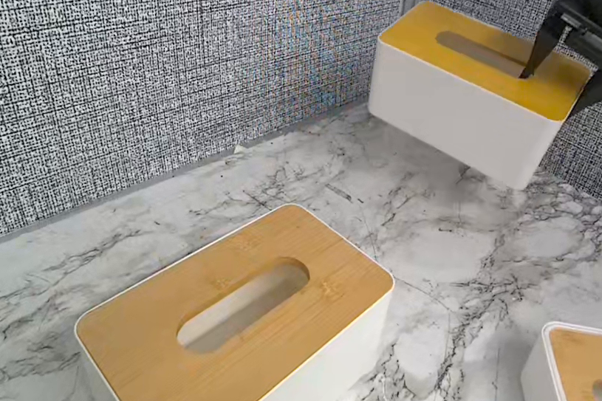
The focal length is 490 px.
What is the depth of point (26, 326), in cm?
43.8
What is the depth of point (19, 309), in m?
0.451
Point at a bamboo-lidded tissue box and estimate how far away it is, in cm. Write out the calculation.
Pixel: (460, 92)
Endpoints: (380, 36), (557, 132)
Apparent size = sqrt((557 - 380)**2 + (132 - 36)**2) = 201 px
True size ~ 19.9 cm
Distance = focal length * true size / apparent size = 490 * 19.9 / 201 = 48.5 cm
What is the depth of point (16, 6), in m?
0.481
